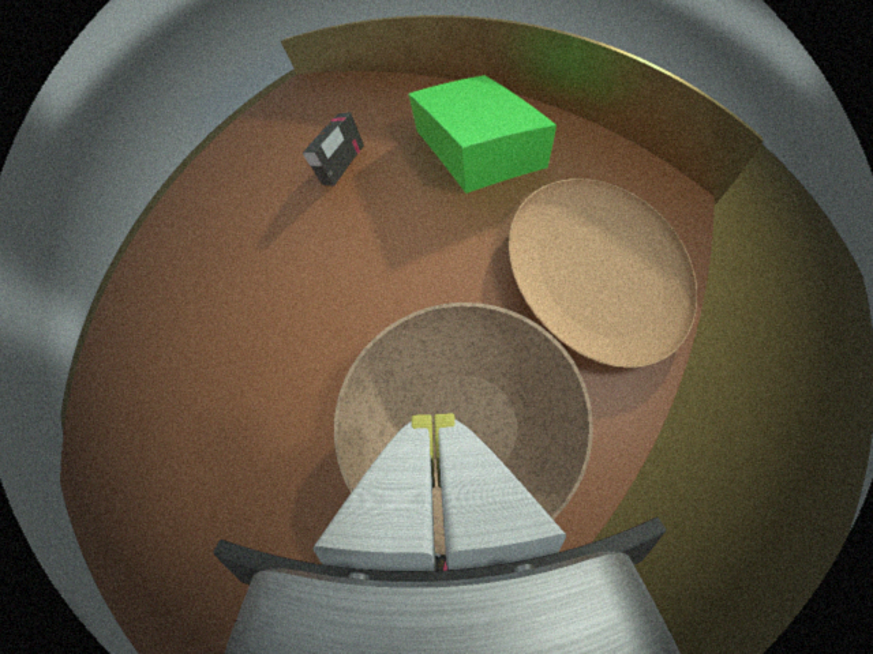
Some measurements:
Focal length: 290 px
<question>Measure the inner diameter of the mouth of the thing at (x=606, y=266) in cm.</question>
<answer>22.0</answer>
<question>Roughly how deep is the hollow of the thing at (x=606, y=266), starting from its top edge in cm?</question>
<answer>2.4</answer>
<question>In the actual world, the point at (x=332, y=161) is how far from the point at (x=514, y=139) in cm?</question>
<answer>24.1</answer>
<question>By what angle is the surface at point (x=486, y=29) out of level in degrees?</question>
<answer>90</answer>
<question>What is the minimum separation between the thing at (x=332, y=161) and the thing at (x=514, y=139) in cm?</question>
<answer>8.6</answer>
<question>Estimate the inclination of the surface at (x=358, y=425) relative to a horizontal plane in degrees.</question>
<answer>64</answer>
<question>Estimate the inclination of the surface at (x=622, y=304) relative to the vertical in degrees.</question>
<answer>90</answer>
